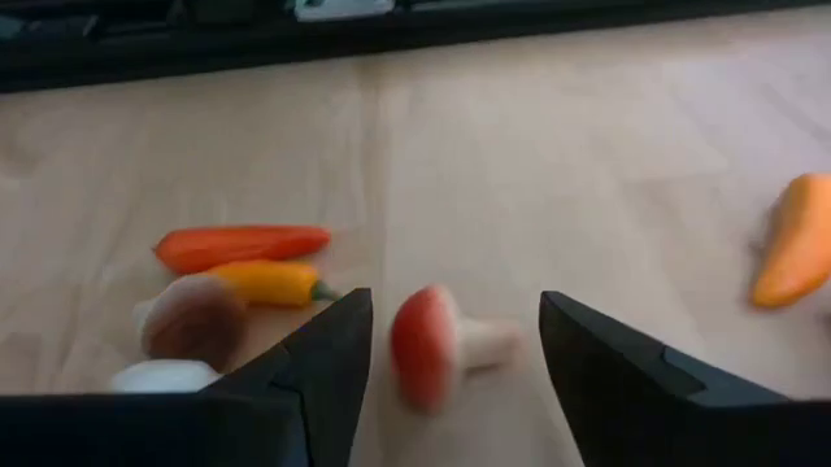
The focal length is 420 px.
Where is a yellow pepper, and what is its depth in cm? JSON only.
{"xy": [266, 280], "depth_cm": 12.3}
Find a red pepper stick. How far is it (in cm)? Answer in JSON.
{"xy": [240, 244], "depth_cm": 13.0}
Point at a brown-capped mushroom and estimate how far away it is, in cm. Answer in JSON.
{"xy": [188, 318], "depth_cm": 10.4}
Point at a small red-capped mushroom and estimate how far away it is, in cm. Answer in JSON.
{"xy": [435, 344], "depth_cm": 9.8}
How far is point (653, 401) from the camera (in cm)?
6.2
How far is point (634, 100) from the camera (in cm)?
18.8
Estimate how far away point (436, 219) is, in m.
0.150
